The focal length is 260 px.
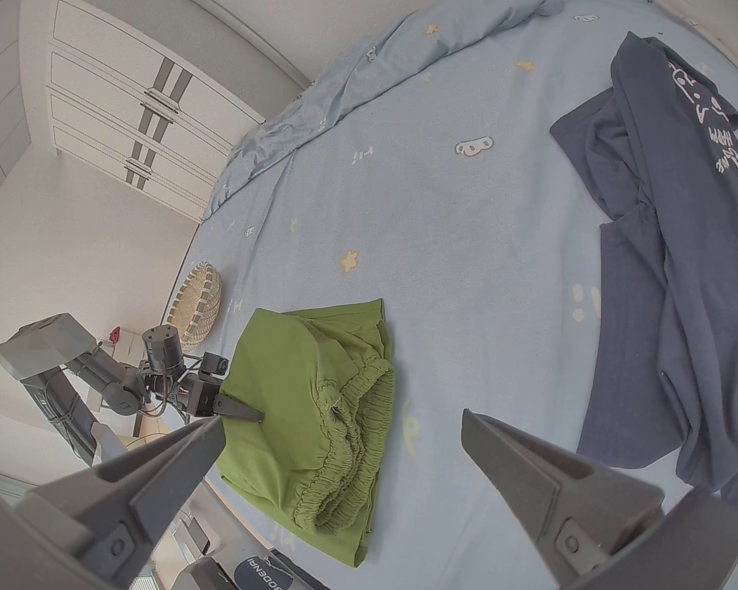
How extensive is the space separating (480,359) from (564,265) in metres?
0.12

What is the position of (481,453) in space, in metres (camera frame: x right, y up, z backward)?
(0.040, -0.054, -0.077)

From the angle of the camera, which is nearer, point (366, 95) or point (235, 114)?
point (366, 95)

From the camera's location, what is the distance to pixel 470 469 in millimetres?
189

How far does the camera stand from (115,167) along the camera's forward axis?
1.40 meters

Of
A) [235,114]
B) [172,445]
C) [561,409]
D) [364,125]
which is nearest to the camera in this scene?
[172,445]

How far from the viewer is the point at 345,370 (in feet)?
0.85

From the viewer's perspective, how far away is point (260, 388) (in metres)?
0.31

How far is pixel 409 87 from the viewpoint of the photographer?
18.49 inches

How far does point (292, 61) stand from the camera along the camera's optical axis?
4.031ft

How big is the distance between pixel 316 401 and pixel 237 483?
180 millimetres

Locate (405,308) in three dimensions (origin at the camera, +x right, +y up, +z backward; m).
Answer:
(0.041, -0.015, -0.291)

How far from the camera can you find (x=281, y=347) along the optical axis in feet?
1.04

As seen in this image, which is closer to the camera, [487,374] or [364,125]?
[487,374]

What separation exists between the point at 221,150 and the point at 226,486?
1.78 metres

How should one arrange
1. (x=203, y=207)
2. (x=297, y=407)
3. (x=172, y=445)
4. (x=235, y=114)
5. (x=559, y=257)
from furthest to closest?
1. (x=203, y=207)
2. (x=235, y=114)
3. (x=297, y=407)
4. (x=559, y=257)
5. (x=172, y=445)

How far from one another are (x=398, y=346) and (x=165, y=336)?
0.33m

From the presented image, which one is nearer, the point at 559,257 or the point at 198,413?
the point at 559,257

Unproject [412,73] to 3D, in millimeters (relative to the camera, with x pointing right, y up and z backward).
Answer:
(114, 506, -481)

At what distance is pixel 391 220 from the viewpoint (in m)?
0.35

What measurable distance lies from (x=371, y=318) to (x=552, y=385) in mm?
195

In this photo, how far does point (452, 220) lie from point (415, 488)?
0.29m

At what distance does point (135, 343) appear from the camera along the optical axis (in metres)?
2.31
